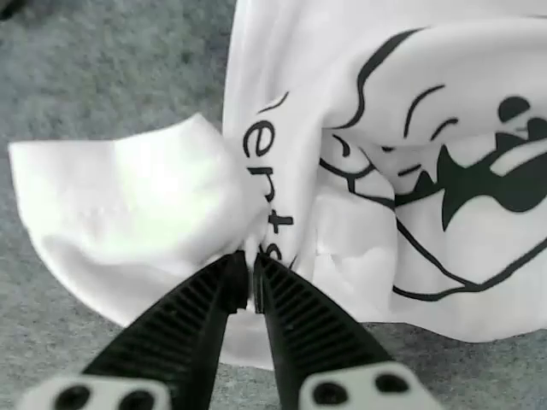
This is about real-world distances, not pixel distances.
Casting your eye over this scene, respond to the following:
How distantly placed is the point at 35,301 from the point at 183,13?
16.0 centimetres

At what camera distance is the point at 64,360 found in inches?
8.89

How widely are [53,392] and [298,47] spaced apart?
117mm

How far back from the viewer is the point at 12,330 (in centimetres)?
21.0

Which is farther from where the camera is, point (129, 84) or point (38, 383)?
point (38, 383)

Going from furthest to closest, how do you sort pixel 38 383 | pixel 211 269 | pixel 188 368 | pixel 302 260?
1. pixel 38 383
2. pixel 302 260
3. pixel 211 269
4. pixel 188 368

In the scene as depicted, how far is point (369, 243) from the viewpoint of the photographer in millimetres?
146

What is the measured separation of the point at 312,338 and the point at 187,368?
0.029 m

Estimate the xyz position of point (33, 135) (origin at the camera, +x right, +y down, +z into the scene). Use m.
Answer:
(-0.088, -0.025, 0.150)

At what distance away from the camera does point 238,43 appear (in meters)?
0.129

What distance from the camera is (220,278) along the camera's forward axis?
0.383 ft

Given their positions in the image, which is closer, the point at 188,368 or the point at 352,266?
the point at 188,368

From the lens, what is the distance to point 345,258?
0.147 metres

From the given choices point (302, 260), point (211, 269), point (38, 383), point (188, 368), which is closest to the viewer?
point (188, 368)

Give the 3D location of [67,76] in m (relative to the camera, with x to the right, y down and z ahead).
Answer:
(-0.069, -0.044, 0.139)

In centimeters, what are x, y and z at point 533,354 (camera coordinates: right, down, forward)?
(16.1, 9.2, 23.0)

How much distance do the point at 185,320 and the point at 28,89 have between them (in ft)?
0.346

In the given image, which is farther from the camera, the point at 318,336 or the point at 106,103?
the point at 106,103

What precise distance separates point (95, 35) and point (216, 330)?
10.5 centimetres

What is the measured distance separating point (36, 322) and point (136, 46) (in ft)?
0.521

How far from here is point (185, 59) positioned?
0.449ft

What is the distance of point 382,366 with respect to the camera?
0.079 meters

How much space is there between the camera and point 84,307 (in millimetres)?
202
